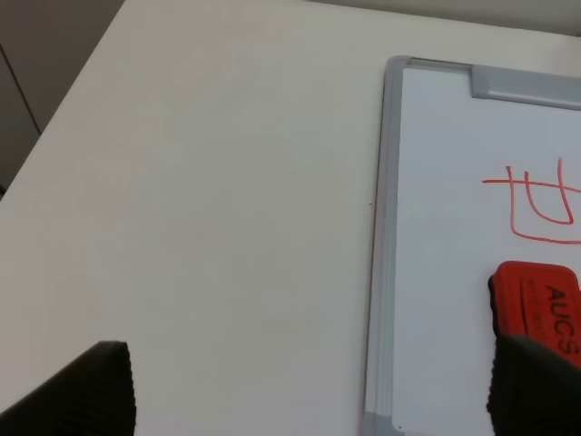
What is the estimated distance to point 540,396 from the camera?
9.8 cm

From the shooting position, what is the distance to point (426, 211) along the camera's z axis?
44.6cm

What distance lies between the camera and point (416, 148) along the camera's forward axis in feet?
1.603

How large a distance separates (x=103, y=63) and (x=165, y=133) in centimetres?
11.6

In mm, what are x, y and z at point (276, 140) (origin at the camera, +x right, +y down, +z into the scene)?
(-17, -72, 486)

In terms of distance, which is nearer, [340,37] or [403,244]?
[403,244]

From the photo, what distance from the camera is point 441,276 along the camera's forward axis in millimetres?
409

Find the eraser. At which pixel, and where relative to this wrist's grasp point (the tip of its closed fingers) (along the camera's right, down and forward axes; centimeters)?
(540,301), offset (16.4, 2.4, 25.6)

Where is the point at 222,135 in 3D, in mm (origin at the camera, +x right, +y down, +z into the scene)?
(-64, -75, 484)

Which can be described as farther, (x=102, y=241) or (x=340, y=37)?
(x=340, y=37)

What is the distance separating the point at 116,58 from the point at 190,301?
0.928 ft

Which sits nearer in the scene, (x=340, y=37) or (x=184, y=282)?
(x=184, y=282)

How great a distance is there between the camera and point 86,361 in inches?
4.28

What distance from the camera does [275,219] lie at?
431mm

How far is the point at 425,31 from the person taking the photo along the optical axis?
0.609 m

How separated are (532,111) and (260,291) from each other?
325 mm

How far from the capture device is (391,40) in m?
0.594

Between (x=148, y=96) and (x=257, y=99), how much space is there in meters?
0.099
